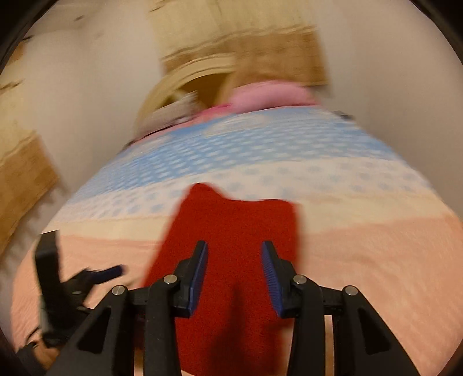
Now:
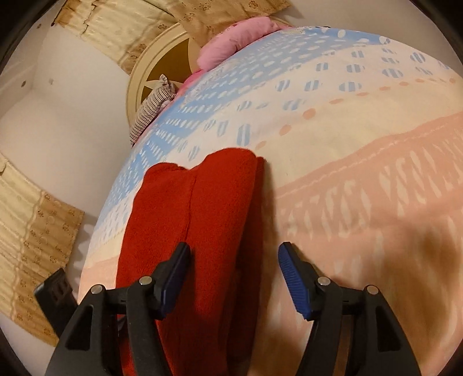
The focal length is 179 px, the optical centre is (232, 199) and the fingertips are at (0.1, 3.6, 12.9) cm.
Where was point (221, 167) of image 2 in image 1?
[277, 212]
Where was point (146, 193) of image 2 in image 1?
[193, 203]
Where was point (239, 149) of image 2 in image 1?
[291, 205]
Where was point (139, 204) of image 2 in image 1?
[185, 209]
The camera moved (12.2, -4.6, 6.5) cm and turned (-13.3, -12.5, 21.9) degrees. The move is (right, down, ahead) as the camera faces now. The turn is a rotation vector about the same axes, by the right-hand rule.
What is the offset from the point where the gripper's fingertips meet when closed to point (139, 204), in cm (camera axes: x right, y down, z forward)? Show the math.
Same point in image 1: (185, 209)
Lens distortion: too large to triangulate
Depth by eye ≈ 21.7 cm
Right of the camera ≈ -12.6 cm
Down from the camera ≈ 0.7 cm
Offset = (right, down, depth) − fingertips = (-12.6, 0.7, 21.7) − (0.1, 3.6, 12.9) = (-12.7, -2.9, 8.8) cm
Would the fingertips close on that exact spot? no
